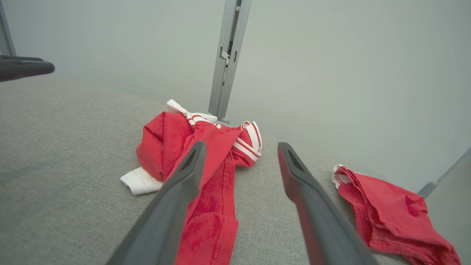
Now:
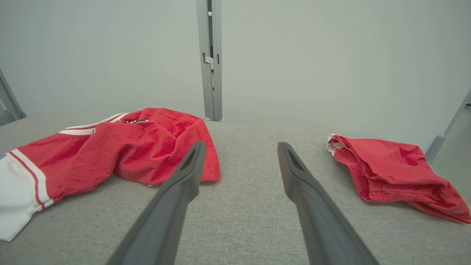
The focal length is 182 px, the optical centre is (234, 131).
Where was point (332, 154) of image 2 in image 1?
[335, 185]
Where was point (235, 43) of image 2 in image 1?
[256, 44]
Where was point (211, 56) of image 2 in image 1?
[228, 51]
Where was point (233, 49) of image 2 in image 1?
[253, 50]
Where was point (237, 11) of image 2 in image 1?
[266, 12]
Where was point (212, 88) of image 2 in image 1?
[222, 83]
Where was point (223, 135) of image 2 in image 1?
hidden
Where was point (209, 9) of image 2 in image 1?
[238, 4]
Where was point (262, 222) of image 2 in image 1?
[256, 252]
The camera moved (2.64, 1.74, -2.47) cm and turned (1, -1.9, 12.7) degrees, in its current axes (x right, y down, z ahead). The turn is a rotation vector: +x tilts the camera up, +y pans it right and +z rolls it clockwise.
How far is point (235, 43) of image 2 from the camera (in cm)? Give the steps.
In image 1: (256, 44)
Lens distortion: small
Without the rotation = (256, 44) rotated by (-1, 1.9, -12.7) degrees = (243, 44)
Disparity in x = 243 - 235 = 8 px, too small to triangulate
Depth by eye ≈ 65.0 cm
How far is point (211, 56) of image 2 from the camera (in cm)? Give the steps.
In image 1: (228, 51)
Lens distortion: small
Without the rotation = (228, 51) rotated by (-1, 1.9, -12.7) degrees = (217, 57)
Disparity in x = 217 - 211 = 6 px, too small to triangulate
Depth by eye ≈ 68.2 cm
